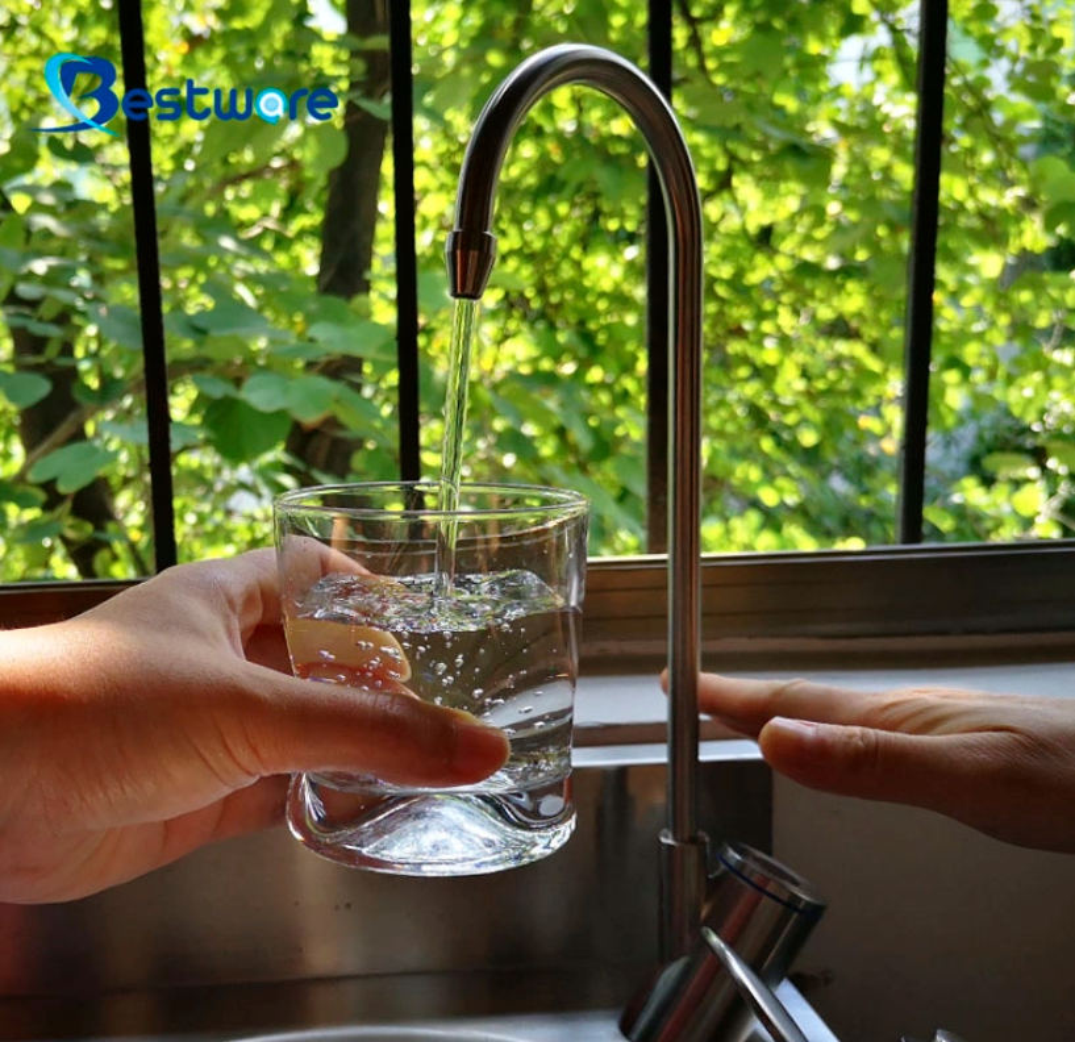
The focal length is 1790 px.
Straight-line distance, the clear glass tumbler seen at 441,659 to the faucet seen at 683,412: 0.11 metres.
The clear glass tumbler measures 0.08 metres across.
Looking through the camera, the clear glass tumbler is about 0.49 metres away.
